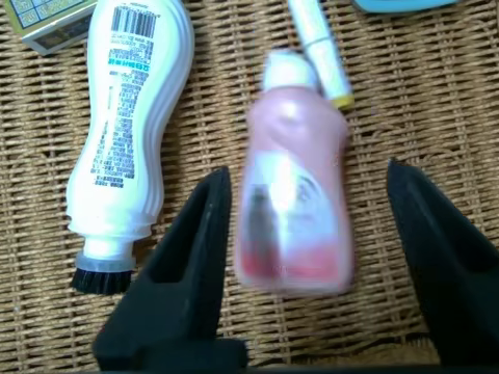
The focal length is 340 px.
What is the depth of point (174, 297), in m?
0.076
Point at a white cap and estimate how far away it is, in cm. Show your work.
Position in the image: (289, 72)
Edge pixels: (264, 70), (313, 70)
Apparent size = 313 − 264 = 49 px
Actual size ≈ 2.6 cm
Depth = focal length × actual size ÷ apparent size = 340 × 2.6 ÷ 49 = 18.0 cm
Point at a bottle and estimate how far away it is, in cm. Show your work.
Position in the image: (293, 242)
Edge pixels: (243, 172), (341, 172)
Apparent size = 341 − 243 = 98 px
Actual size ≈ 4.6 cm
Depth = focal length × actual size ÷ apparent size = 340 × 4.6 ÷ 98 = 16.0 cm
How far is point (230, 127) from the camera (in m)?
0.193
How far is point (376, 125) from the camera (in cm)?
19.2
